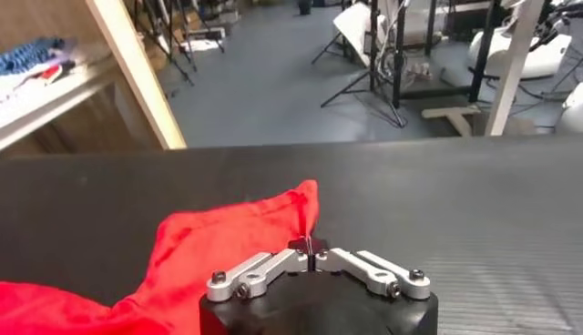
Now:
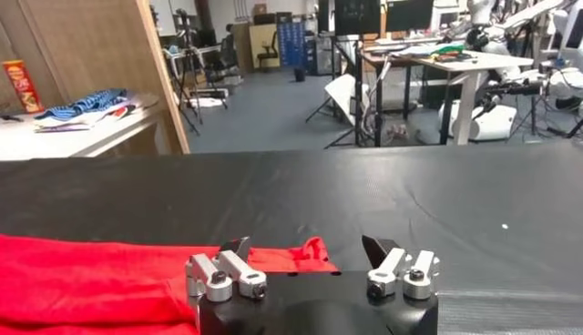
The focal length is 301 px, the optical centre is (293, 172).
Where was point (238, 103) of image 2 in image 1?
[235, 44]
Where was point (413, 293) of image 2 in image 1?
on the gripper
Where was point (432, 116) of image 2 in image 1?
[459, 51]
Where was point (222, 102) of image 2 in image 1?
[218, 44]
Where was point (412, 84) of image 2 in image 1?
[437, 11]
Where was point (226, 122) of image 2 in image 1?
[222, 68]
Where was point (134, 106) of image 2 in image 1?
[73, 63]
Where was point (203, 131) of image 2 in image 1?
[197, 80]
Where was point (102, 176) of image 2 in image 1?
out of view
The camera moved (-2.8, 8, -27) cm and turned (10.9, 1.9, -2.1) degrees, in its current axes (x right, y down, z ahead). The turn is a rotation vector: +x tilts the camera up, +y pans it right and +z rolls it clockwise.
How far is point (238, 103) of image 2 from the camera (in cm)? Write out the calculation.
Same point in image 1: (235, 44)
Lens distortion: small
Corrected for the turn = (235, 44) rotated by (-10.9, -1.9, 2.1) degrees = (232, 105)
Disparity in x = 232 - 238 = -6 px, too small to triangulate
Estimated depth ≈ 453.5 cm
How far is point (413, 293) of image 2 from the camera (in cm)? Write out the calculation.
Same point in image 1: it moves with the camera, so can't triangulate
Estimated depth ≈ 14.4 cm
